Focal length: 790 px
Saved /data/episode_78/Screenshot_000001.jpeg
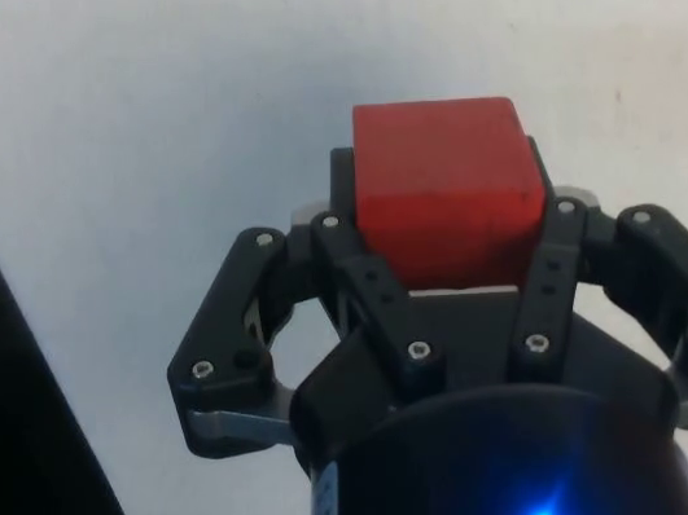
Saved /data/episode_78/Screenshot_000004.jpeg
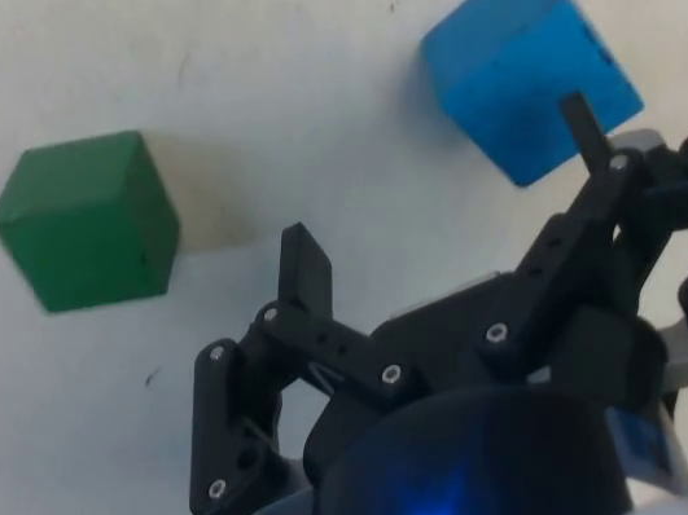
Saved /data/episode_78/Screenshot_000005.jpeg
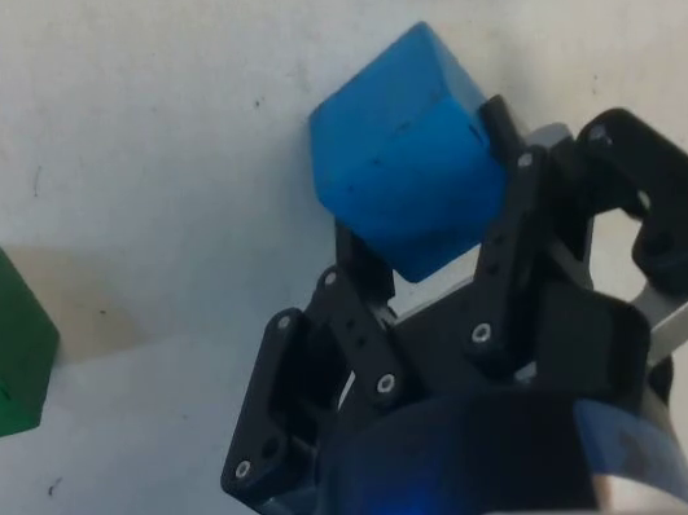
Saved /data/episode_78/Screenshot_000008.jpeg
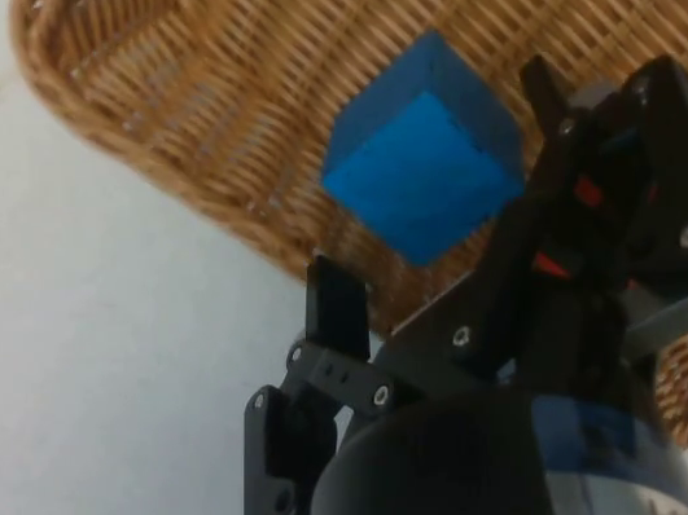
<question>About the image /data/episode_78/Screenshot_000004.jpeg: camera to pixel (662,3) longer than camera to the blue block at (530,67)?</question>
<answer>Yes.</answer>
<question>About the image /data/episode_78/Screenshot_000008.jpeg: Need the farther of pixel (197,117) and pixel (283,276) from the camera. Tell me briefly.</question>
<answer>Pixel (283,276), by depth.</answer>
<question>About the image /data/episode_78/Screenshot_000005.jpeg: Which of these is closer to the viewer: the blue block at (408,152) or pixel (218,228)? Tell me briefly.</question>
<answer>It's the blue block at (408,152).</answer>
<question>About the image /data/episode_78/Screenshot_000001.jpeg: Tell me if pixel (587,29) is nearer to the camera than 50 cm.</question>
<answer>Yes.</answer>
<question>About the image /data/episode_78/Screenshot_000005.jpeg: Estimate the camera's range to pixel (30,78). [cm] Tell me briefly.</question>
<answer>25.0 cm or so.</answer>
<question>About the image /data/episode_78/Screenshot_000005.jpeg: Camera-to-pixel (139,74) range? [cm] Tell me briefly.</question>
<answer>Approximately 25.3 cm.</answer>
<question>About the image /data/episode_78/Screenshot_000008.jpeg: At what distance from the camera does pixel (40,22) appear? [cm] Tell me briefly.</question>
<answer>Around 24.8 cm.</answer>
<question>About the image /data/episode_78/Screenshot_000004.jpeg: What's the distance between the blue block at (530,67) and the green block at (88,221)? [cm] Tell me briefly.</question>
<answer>That's roughly 16.0 cm.</answer>
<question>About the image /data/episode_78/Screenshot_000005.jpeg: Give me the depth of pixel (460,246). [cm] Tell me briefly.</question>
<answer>Roughly 24.9 cm.</answer>
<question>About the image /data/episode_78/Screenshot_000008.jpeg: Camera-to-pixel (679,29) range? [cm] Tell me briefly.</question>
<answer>The camera is 27.9 cm from pixel (679,29).</answer>
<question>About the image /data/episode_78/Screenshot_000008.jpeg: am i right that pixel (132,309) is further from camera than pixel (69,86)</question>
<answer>Yes.</answer>
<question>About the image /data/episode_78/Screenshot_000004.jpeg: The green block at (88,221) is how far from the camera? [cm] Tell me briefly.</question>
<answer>Somewhere near 28.2 cm.</answer>
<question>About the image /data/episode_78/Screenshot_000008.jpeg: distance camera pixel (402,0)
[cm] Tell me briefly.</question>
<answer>Close to 28.1 cm.</answer>
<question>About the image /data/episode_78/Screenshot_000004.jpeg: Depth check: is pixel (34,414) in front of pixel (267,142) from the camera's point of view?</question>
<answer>No.</answer>
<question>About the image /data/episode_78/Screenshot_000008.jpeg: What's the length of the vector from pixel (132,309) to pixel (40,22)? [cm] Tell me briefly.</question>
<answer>About 17.2 cm apart.</answer>
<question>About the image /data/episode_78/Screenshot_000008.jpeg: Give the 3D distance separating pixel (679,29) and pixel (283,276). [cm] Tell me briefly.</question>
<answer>Around 19.0 cm, point to point.</answer>
